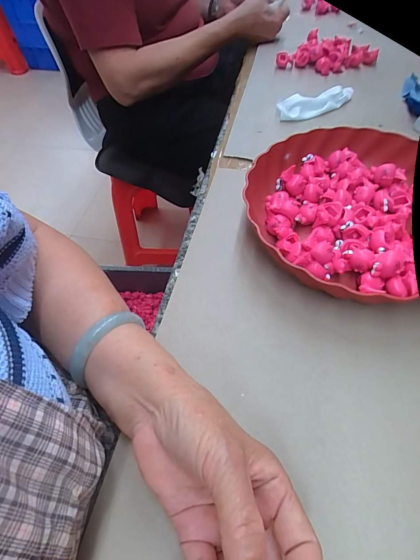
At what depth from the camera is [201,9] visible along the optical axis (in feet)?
2.67

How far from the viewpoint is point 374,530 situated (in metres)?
0.21

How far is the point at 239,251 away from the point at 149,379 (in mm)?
190

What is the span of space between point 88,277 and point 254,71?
57.8 cm

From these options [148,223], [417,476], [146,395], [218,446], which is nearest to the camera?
[218,446]

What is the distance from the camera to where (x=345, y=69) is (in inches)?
23.93

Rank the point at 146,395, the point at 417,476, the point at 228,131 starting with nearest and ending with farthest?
the point at 146,395 → the point at 417,476 → the point at 228,131

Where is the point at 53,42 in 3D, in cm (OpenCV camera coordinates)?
(-35.4, -53.8, 71.3)

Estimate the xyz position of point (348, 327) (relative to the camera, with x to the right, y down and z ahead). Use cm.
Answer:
(13.0, 4.4, 29.7)

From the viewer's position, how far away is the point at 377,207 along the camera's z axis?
0.36m

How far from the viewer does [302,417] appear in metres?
0.25

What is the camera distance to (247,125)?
0.51 m

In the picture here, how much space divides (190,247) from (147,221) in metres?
1.19

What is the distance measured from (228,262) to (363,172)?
208 millimetres

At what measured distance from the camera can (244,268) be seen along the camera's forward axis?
339 mm

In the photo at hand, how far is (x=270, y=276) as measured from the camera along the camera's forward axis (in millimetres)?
327

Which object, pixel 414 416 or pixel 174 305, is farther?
pixel 174 305

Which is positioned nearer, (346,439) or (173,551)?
(173,551)

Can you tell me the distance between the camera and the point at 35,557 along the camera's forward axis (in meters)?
0.14

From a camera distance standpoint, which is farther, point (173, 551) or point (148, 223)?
point (148, 223)

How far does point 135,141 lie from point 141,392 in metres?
0.76

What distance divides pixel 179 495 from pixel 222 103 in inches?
32.19

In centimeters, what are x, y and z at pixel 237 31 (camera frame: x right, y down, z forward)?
(5.7, -51.1, 64.8)
